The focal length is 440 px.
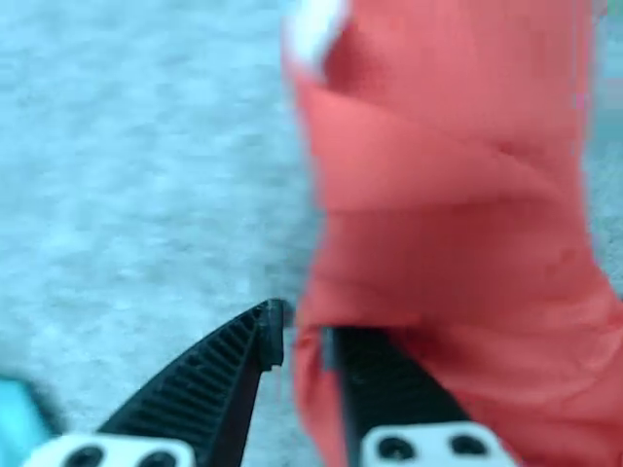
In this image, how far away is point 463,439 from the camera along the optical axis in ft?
0.24

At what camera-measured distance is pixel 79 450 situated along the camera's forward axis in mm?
71
